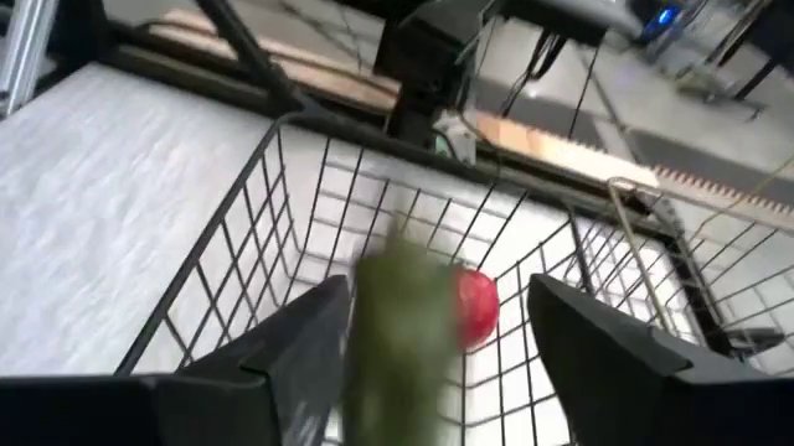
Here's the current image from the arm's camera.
gripper-frame vertical shift to the red fruit: down by 0.10 m
the red fruit along-axis offset from the jaw tips: 0.16 m
the red fruit side relative to gripper (left/right): right
